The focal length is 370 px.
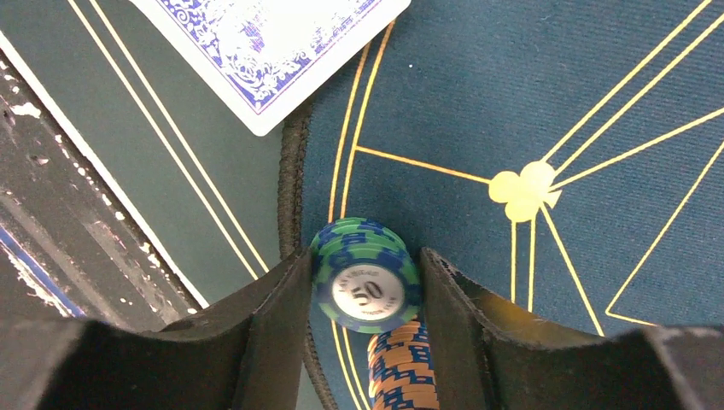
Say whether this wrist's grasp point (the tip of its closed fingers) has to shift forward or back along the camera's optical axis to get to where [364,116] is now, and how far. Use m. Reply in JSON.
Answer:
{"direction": "back", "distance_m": 0.019}

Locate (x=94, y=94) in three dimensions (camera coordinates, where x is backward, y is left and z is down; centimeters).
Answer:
(-14.1, 10.6, -4.4)

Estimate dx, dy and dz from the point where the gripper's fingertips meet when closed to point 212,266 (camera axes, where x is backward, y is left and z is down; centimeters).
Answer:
(-2.4, 7.1, 0.0)

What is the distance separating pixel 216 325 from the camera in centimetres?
7.1

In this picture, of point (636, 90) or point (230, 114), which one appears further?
point (230, 114)

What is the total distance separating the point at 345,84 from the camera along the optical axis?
0.410ft

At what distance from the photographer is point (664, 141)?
122 mm

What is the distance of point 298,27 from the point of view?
105 mm

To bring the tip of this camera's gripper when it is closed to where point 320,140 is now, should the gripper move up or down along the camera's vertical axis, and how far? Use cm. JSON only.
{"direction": "up", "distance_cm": 5.1}

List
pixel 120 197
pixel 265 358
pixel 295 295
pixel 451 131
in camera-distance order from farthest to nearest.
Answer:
pixel 120 197 → pixel 451 131 → pixel 295 295 → pixel 265 358

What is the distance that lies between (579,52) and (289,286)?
111mm

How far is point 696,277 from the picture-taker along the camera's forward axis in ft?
0.467

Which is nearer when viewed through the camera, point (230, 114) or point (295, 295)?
point (295, 295)

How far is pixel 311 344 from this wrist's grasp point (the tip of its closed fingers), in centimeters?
5.9

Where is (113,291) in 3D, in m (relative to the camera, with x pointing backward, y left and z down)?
(-0.184, 0.128, 0.041)

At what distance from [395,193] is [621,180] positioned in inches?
3.13

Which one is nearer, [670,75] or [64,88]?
[670,75]

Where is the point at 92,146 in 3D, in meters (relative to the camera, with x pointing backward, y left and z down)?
(-0.150, 0.113, -0.026)

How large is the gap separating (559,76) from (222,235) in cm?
14.4

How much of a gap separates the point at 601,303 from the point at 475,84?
106 mm

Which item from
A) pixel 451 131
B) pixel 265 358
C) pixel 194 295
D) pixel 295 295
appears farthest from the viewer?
pixel 194 295

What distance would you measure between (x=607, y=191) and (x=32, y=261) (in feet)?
0.838

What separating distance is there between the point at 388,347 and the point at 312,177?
8.1 cm

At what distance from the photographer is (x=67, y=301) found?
0.187 meters

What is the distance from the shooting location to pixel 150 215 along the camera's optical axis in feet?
0.534

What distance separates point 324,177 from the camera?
0.141 meters

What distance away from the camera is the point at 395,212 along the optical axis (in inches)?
5.68
